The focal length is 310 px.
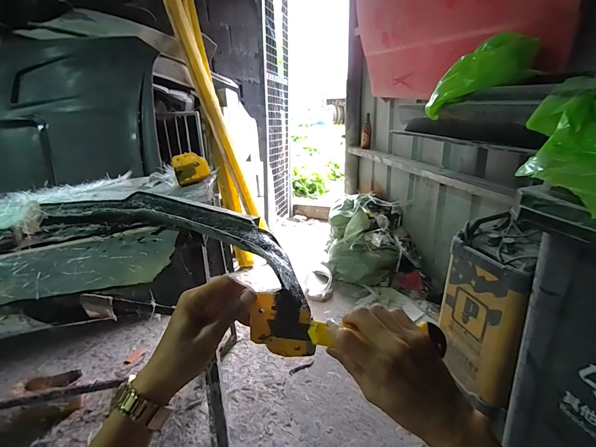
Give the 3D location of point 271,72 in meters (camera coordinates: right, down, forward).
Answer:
(-0.201, -1.140, 2.318)

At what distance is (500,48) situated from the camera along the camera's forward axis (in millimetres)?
853

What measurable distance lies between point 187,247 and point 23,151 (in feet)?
5.003

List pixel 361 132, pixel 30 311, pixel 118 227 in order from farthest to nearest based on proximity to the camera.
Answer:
pixel 361 132, pixel 30 311, pixel 118 227

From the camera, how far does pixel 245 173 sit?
236.1 cm

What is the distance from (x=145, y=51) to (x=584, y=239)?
6.317ft

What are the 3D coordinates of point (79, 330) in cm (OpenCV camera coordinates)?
(-108.0, 52.8, 152.5)

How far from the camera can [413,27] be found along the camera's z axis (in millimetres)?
1421

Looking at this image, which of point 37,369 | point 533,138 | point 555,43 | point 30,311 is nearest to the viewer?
point 533,138

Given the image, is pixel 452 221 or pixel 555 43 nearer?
pixel 555 43

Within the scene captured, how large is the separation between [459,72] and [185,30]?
1.723 metres

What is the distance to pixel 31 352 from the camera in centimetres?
139.2

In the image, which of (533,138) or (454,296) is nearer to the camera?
(533,138)

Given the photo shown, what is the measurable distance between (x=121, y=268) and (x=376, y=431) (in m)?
0.975

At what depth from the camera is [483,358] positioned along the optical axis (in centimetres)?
98.0

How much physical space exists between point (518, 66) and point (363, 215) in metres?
1.032

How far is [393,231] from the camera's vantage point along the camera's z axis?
193.4 centimetres

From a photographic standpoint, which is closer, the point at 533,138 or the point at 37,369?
the point at 533,138

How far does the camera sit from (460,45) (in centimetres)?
120.1

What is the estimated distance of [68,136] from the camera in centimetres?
153.1

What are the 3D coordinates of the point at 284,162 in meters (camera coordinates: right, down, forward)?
(-0.121, -0.529, 2.669)

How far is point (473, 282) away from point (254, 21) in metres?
2.388

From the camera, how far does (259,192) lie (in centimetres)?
246.5
